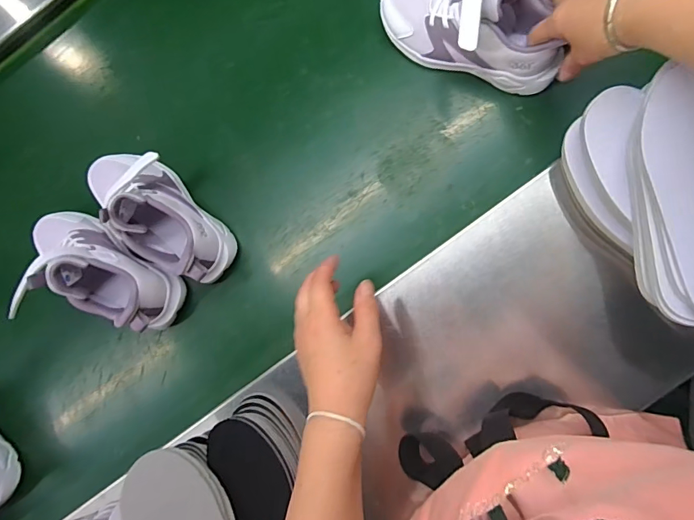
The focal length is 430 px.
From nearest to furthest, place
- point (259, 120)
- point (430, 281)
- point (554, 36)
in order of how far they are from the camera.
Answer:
point (554, 36)
point (430, 281)
point (259, 120)

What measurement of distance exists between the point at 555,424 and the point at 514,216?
0.199 metres

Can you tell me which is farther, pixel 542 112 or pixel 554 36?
pixel 542 112

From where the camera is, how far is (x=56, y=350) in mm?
551

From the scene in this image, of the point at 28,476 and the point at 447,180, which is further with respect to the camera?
the point at 28,476

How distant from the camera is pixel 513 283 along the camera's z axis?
452 mm

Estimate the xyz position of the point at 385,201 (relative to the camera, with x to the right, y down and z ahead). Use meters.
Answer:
(0.045, -0.070, 0.497)

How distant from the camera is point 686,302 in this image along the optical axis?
1.068ft

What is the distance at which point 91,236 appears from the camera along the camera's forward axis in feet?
1.621

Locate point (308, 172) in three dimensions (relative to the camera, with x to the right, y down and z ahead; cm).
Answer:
(-4.7, -10.7, 50.7)

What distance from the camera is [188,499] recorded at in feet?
1.315

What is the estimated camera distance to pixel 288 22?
504mm

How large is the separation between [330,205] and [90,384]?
1.222 feet

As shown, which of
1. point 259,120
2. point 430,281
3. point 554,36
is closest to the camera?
point 554,36

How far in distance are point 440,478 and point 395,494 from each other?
0.463 ft

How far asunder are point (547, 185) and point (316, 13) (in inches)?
13.51

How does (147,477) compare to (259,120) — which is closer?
(147,477)

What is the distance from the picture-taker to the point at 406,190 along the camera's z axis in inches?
19.36

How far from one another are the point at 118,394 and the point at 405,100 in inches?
19.57

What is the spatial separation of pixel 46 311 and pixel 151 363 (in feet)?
0.510

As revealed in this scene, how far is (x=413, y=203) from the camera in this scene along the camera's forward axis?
1.611 feet

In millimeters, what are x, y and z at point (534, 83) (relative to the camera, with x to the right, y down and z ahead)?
(205, -193, 451)

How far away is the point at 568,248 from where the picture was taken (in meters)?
0.463
